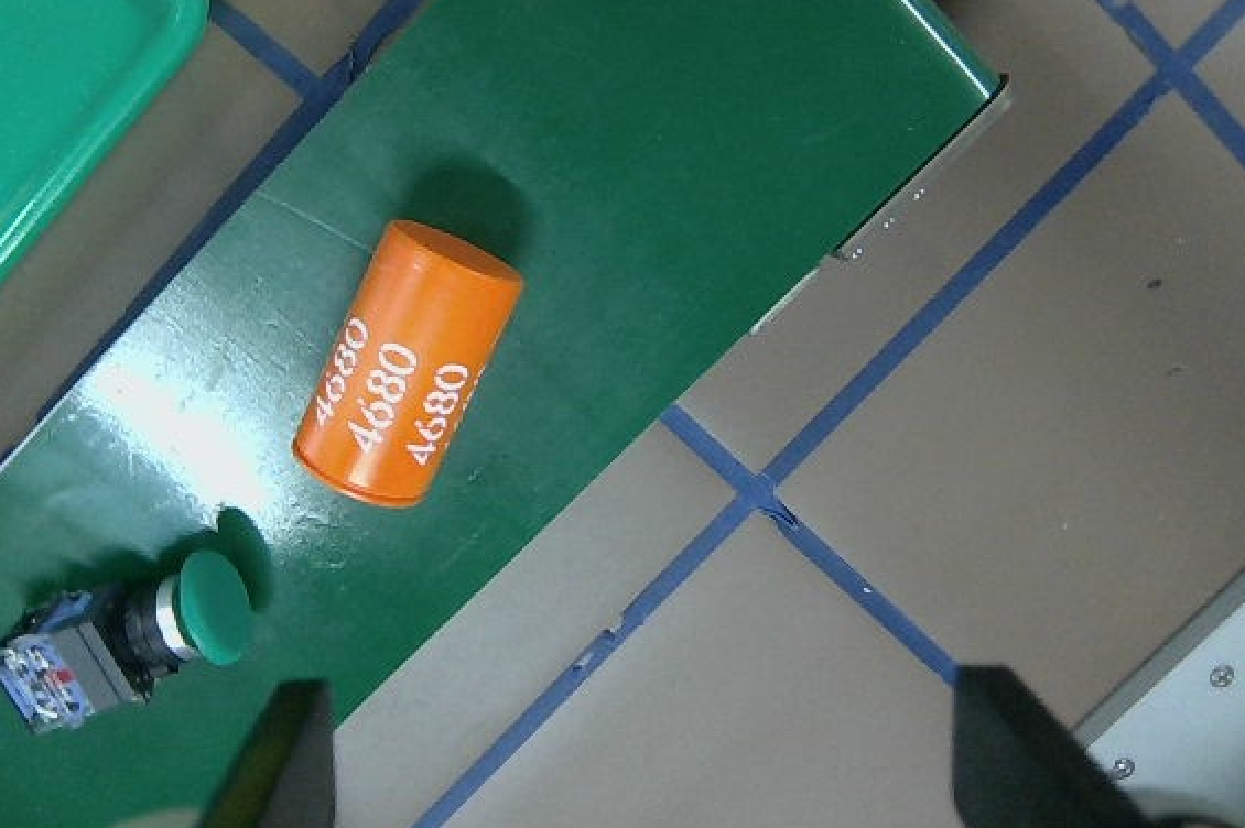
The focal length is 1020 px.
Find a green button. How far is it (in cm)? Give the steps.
Pixel: (214, 611)
Edges: (199, 550), (228, 664)
Size in pixels = sqrt((228 - 199)^2 + (664 - 550)^2) = 118 px
True size ≈ 4.0 cm
Depth = focal length * true size / size in pixels = 1020 * 4.0 / 118 = 34.6 cm
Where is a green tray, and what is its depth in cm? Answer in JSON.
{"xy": [23, 16], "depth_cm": 38.0}
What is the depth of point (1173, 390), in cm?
43.4
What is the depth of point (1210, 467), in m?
0.442
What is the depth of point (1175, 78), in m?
0.406
